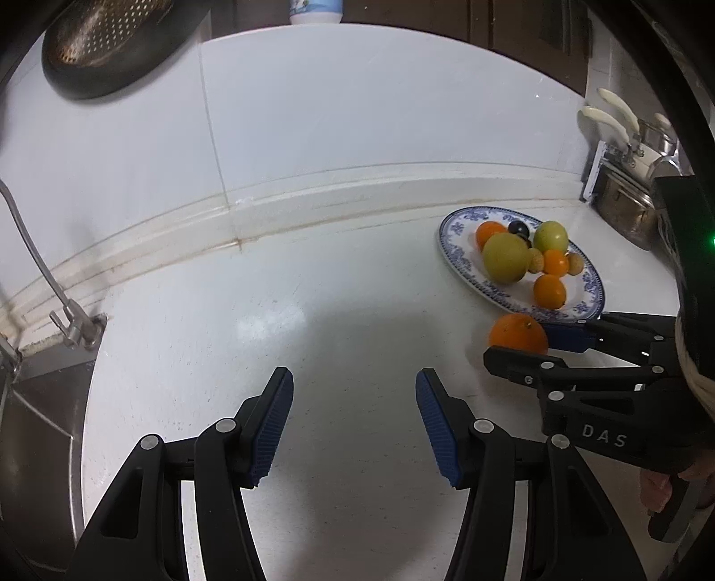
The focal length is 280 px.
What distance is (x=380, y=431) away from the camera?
156 mm

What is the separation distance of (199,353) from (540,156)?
57.8cm

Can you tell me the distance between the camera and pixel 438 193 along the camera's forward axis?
1.133ft

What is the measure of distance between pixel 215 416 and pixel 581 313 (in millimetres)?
329

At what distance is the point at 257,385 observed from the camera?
0.585ft

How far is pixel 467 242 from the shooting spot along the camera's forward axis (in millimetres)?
283

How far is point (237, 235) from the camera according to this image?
29.8 cm

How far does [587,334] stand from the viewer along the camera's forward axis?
0.408 feet

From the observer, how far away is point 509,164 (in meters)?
0.36

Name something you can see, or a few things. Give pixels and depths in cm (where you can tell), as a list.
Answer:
- blue-patterned plate (460, 259): 25.4 cm
- dark strainer (103, 45)

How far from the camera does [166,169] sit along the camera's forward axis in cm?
22.2

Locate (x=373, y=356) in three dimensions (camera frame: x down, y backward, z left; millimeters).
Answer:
(38, -195, -14)

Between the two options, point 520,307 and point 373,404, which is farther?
point 520,307

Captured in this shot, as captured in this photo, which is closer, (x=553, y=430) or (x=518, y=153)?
(x=553, y=430)

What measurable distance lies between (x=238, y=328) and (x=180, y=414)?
0.288ft

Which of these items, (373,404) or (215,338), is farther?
(215,338)

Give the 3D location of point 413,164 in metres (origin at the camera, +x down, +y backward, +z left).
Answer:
(-0.181, -0.320, -0.078)

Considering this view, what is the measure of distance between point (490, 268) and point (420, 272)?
0.225ft
